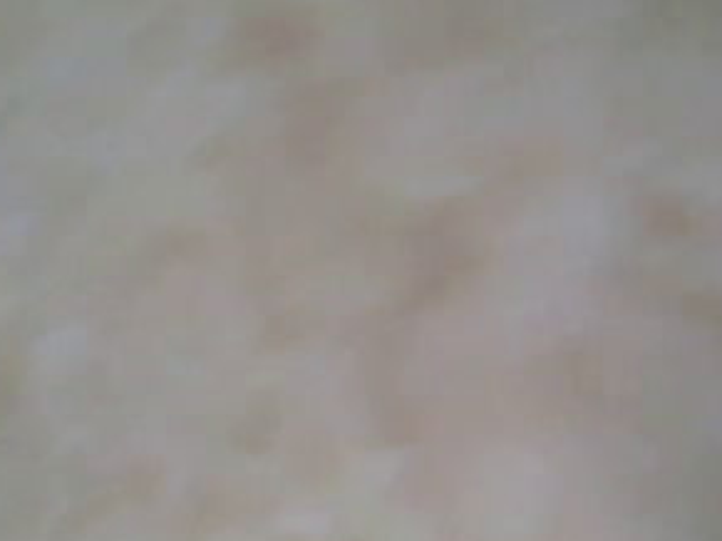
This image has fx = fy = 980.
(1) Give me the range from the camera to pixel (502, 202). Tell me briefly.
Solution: From where the picture was taken, pixel (502, 202) is about 23.8 centimeters away.
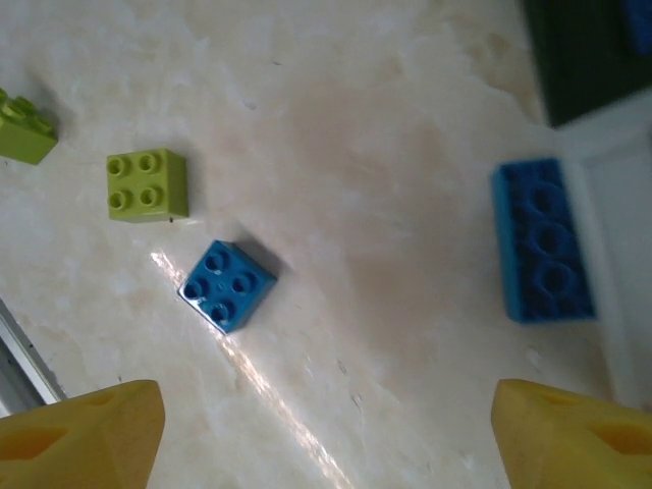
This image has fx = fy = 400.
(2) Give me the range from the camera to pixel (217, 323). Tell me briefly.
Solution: From where the picture was taken, pixel (217, 323) is about 17.8 centimeters away.
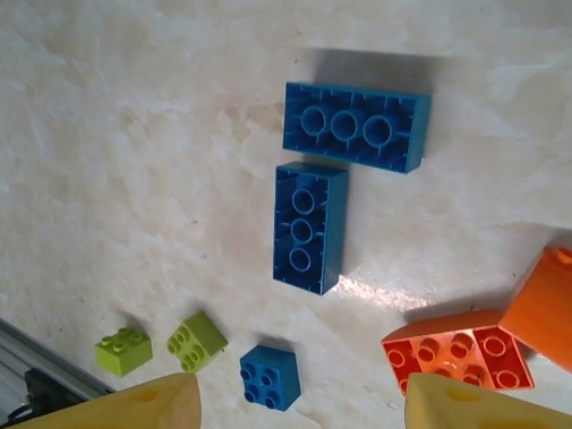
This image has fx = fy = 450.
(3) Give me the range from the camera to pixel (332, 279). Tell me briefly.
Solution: From where the picture was taken, pixel (332, 279) is about 23.7 centimeters away.
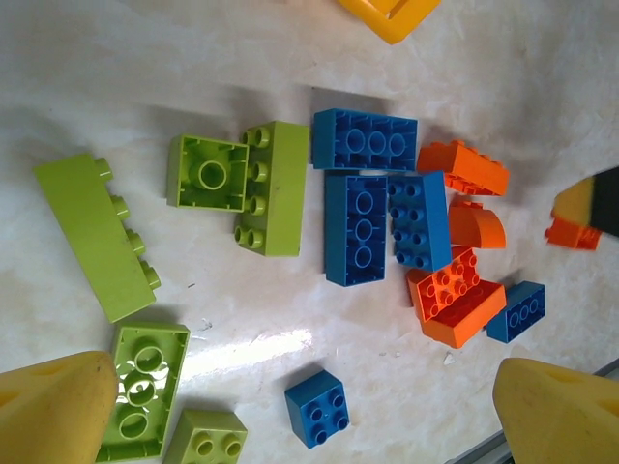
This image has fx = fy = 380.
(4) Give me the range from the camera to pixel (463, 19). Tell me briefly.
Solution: From where the picture was taken, pixel (463, 19) is about 27.8 centimeters away.
